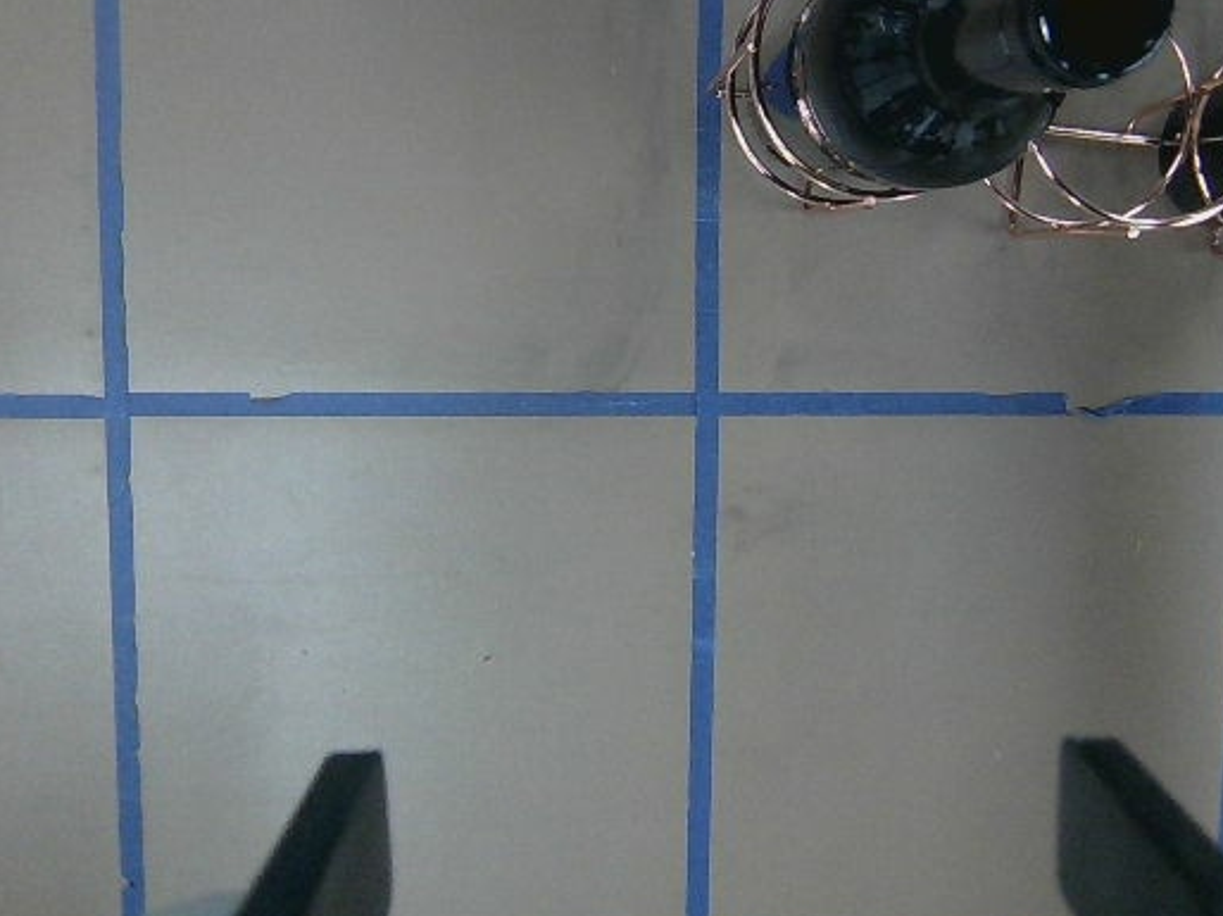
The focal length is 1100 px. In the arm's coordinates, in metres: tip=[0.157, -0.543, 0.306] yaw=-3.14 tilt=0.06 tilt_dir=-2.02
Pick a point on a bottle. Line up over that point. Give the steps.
Bottle: pixel (938, 51)
Where the gripper would land: (644, 475)
Offset right in the image ≈ 0.064 m
Offset up in the image ≈ 0.128 m
Image right, in the arm's axes = (cos(yaw), sin(yaw)) = (cos(-3.14), sin(-3.14)) = (-1.000, -0.002)
Image up, in the arm's axes = (-sin(yaw), cos(yaw)) = (0.002, -1.000)
Move = offset right * image right + offset up * image up = 0.064 * (-1.000, -0.002) + 0.128 * (0.002, -1.000) = (-0.064, -0.128) m
Target = tip + move = (0.157, -0.543) + (-0.064, -0.128) = (0.093, -0.671) m
Distance to move = sqrt((-0.064)^2 + (-0.128)^2) = 0.143 m
Already lined up (within 0.02 m)? 0.143 >= 0.02, so no
